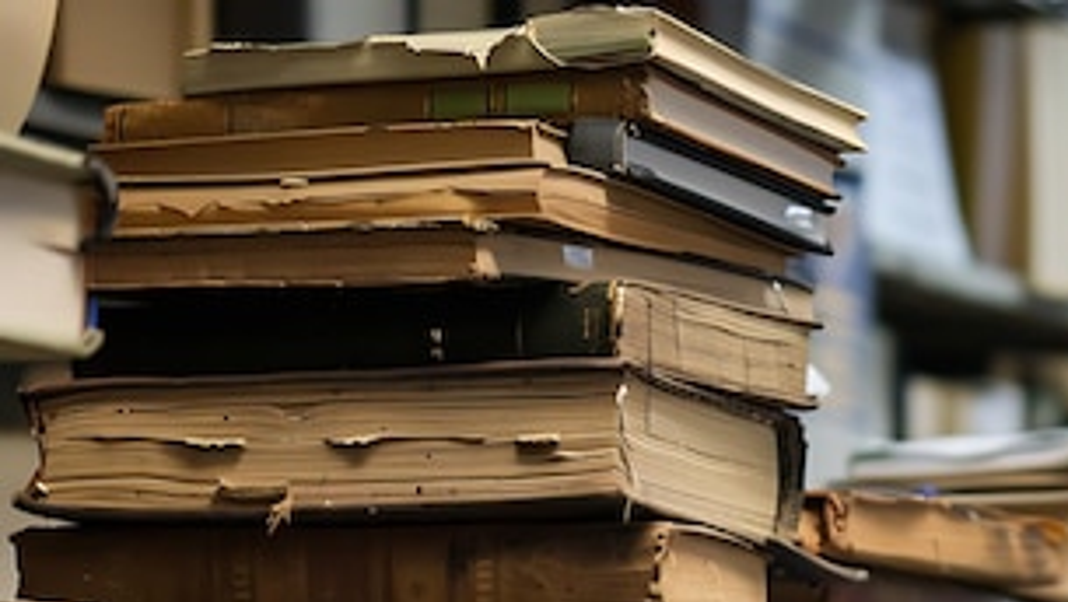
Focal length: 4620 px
[request] distance the book at (414, 446) and the surface at (992, 166)
[m] Just the number.
[reply] 1.73
[request] The surface at (446, 253) — depth (m)? Just the number.
[reply] 1.77
[request] Which object has the greater depth, the surface at (509, 323) or the surface at (992, 166)?
[reply] surface at (992, 166)
[request] depth of the book at (414, 446)
[m] Just the number.
[reply] 1.79
[request] Give an estimate of the distance between the surface at (509, 323) and the surface at (446, 253). [m] Just the number.
[reply] 0.04
